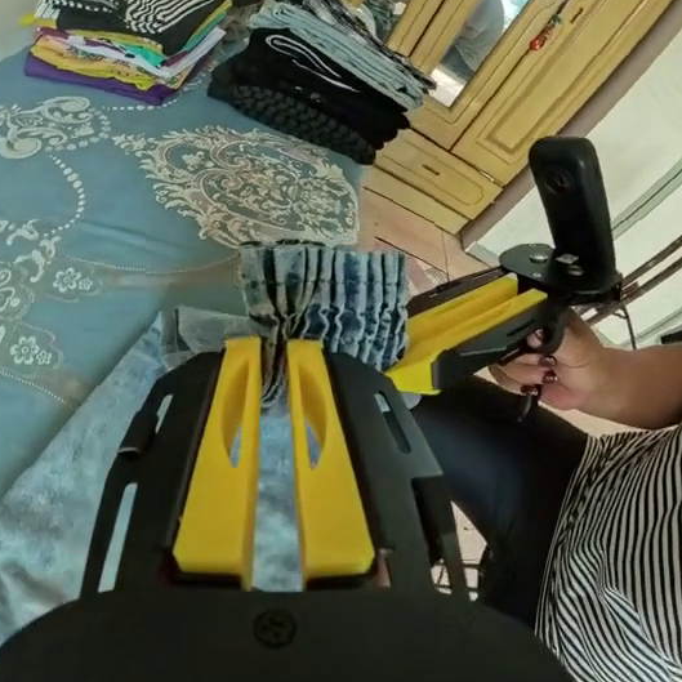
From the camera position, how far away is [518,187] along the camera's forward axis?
5.576 ft

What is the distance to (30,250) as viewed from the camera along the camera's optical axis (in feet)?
1.274

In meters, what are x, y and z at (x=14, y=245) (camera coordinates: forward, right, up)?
(0.378, -0.467, 0.149)

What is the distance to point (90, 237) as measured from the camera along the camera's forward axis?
444mm

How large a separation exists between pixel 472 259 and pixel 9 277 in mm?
2156

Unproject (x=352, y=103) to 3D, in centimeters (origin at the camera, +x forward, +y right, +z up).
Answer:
(72.5, 4.4, 53.2)

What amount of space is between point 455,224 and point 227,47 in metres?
1.540

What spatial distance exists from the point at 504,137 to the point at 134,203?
1663 mm

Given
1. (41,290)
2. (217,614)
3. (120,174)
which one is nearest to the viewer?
(217,614)

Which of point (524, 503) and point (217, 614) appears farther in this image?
point (524, 503)

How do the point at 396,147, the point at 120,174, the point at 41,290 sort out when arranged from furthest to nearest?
1. the point at 396,147
2. the point at 120,174
3. the point at 41,290

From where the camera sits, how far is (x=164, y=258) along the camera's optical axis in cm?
48.5

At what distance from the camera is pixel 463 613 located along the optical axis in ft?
0.162

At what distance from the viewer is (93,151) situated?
1.685 ft

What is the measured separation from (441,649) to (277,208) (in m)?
0.673

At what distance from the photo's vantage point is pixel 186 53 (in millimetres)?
650

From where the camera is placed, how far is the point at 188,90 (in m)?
0.717

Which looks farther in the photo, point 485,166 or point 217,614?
point 485,166

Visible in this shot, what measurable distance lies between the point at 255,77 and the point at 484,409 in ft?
2.602

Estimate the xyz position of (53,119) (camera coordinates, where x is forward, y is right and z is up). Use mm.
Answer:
(504, -561, 471)

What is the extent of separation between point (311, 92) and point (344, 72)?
0.087 m

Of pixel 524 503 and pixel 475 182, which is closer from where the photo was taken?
pixel 524 503

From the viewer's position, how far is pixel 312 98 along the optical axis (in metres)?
0.707
